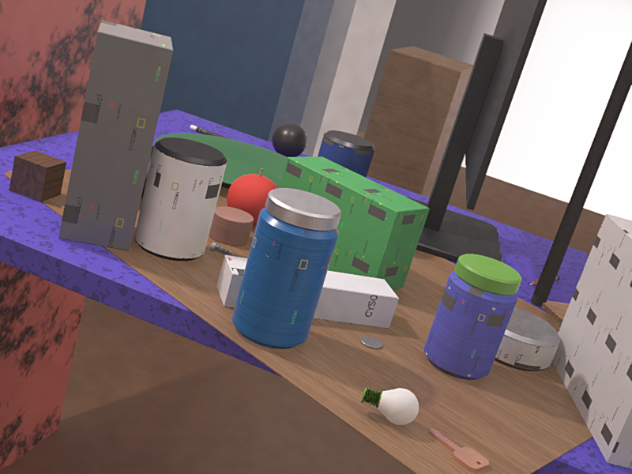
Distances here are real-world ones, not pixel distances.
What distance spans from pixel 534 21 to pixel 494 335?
310 mm

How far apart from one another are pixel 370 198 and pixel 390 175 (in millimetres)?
2730

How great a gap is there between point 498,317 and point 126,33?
435mm

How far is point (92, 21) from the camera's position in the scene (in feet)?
4.460

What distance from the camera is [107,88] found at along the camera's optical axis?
806 mm

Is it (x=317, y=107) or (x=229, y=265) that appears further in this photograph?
(x=317, y=107)

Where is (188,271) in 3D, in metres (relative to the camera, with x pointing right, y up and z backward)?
(-0.127, -0.034, -0.863)

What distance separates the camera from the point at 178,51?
2320mm

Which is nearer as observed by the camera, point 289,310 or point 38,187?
point 289,310

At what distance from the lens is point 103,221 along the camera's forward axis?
0.853m

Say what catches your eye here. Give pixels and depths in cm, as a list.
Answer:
- box (365,220): 93.1 cm

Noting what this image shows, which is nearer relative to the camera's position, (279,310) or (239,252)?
(279,310)

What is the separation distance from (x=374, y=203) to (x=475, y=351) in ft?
0.692

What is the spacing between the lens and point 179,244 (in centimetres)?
86.9

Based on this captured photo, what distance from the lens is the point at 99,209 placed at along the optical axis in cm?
84.8

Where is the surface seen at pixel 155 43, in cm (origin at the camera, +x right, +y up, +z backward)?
(-15.1, 18.2, -81.1)

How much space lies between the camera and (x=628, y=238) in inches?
31.41

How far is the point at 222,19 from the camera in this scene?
7.420ft
